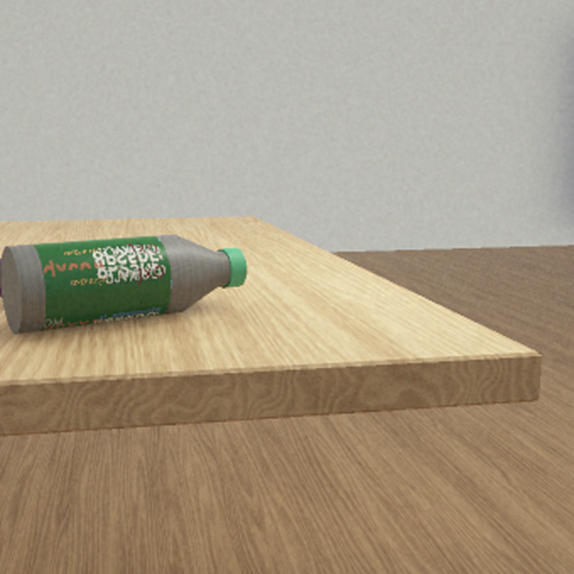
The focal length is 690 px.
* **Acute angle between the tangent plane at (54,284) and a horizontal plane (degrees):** 78
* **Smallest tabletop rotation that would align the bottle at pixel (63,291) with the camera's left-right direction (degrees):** 35
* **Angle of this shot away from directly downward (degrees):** 79
